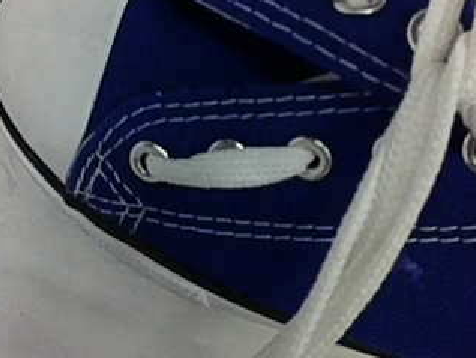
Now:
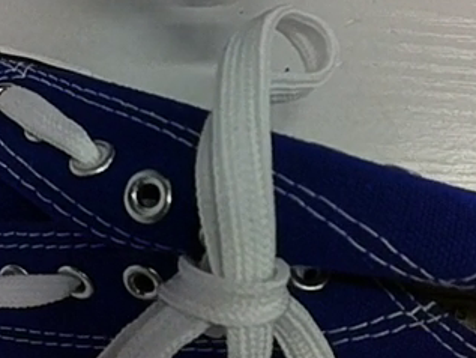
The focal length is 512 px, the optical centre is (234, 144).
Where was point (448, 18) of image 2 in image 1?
out of view
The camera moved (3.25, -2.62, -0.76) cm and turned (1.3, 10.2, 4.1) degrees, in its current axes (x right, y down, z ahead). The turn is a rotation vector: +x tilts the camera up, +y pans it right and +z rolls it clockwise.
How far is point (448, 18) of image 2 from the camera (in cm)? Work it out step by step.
In image 1: out of view, so can't triangulate
Depth ~ 14.9 cm
